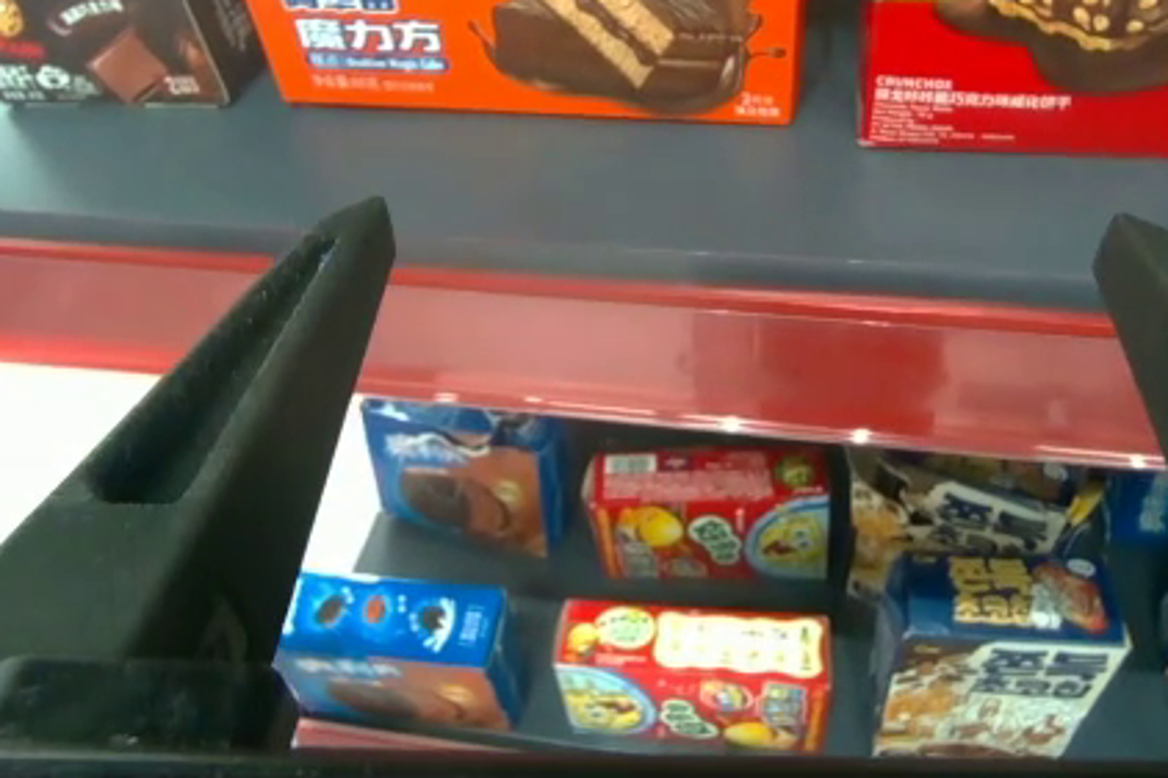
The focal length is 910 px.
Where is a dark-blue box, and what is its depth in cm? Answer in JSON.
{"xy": [399, 652], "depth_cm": 50.4}
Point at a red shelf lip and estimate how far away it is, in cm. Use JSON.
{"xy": [889, 372], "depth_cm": 24.0}
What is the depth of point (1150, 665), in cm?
55.4
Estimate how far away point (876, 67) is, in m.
0.260
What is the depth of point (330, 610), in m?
0.524
